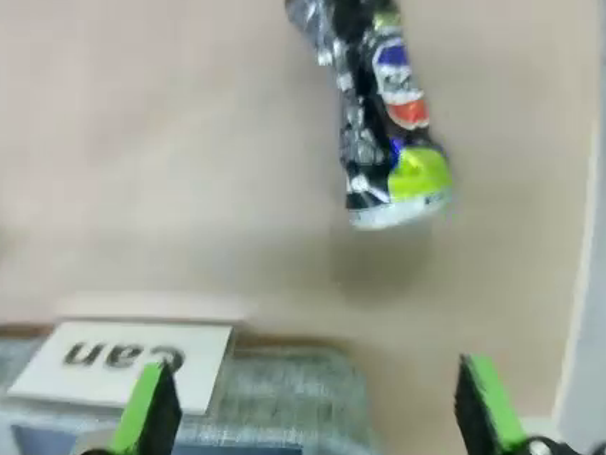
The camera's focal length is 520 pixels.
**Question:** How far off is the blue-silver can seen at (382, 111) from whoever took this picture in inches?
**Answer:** 9.3 in.

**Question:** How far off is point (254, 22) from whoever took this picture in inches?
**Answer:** 10.7 in.

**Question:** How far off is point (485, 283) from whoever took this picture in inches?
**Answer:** 11.5 in.

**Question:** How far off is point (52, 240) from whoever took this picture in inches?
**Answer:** 11.6 in.

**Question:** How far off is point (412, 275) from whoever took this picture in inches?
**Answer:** 11.5 in.

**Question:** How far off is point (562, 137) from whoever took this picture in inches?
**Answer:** 10.9 in.

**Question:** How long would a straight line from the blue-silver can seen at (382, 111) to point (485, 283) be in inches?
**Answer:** 4.9 in.

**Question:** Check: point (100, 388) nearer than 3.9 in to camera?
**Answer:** No.

